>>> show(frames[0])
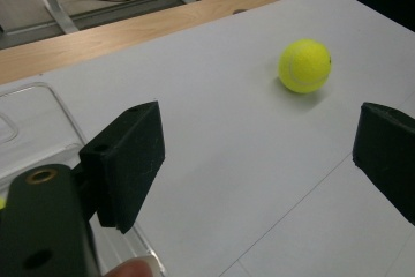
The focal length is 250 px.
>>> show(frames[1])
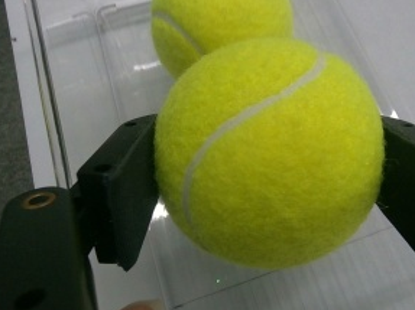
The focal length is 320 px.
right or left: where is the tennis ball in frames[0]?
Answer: Right.
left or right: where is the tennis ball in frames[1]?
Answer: Right.
